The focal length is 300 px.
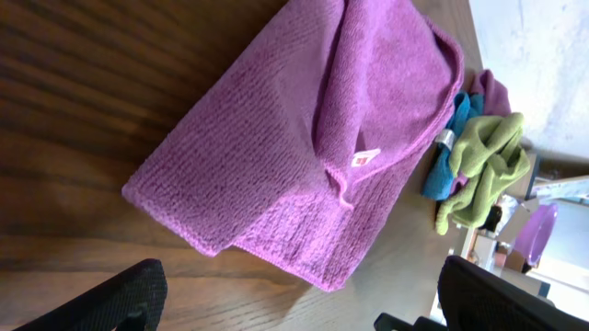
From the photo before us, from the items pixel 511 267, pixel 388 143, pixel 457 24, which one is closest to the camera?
pixel 388 143

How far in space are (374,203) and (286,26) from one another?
0.161 meters

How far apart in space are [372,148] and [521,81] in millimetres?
593

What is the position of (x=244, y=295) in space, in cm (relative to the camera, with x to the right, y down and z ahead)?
(-3.1, 7.6, 17.5)

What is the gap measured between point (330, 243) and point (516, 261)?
1.610 metres

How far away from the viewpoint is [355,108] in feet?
0.534

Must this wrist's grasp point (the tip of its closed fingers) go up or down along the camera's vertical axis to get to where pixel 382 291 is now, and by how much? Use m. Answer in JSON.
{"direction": "down", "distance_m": 0.130}

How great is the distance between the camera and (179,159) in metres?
0.101

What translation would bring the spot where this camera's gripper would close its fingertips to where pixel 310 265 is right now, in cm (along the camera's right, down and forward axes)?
(1.1, 3.8, 12.0)

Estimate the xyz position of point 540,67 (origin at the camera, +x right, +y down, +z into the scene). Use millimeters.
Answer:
(448, -182, 543)

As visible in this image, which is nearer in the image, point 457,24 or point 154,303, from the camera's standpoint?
point 154,303

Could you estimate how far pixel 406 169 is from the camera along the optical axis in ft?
0.833

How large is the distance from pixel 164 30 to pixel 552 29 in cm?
56.3

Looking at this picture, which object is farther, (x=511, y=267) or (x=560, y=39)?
(x=511, y=267)

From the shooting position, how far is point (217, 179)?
0.353ft

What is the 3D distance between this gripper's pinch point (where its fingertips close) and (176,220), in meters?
0.045

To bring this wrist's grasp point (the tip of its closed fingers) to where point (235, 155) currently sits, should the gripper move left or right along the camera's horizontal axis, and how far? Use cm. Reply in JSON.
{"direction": "left", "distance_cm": 2.2}

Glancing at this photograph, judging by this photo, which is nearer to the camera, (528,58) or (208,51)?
(208,51)

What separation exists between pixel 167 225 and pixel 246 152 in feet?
0.125

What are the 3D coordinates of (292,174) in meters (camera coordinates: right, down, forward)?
(-0.002, 0.003, 0.125)

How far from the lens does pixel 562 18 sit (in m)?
0.414

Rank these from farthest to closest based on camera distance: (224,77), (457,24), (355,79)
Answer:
(457,24), (355,79), (224,77)

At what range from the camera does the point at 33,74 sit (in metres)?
0.083

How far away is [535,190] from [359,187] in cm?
112.4

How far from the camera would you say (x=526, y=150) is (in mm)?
1066

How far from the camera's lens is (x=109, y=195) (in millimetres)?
106

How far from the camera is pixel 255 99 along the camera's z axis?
0.114 metres
